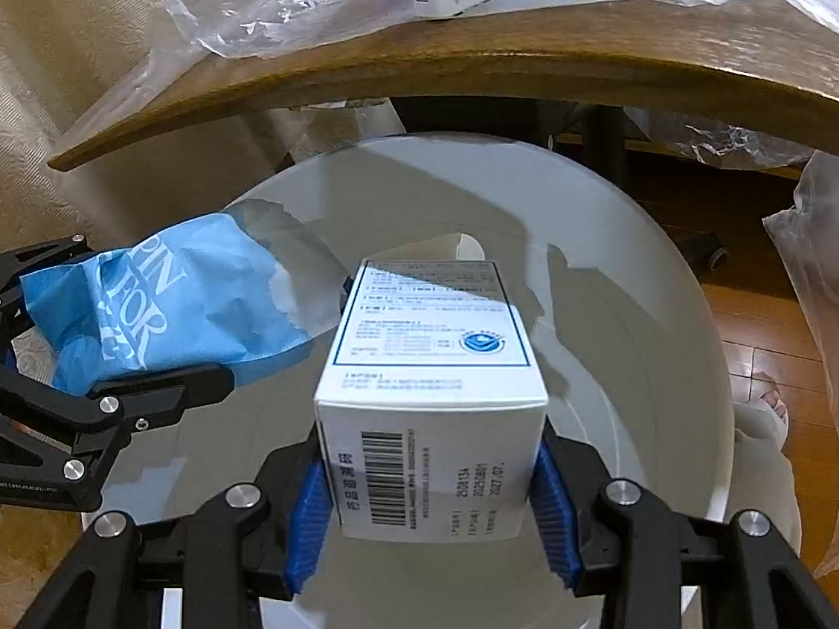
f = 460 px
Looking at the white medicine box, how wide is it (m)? 0.045 metres or so.
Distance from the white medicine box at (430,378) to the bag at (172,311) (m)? About 0.102 metres, straight-line.
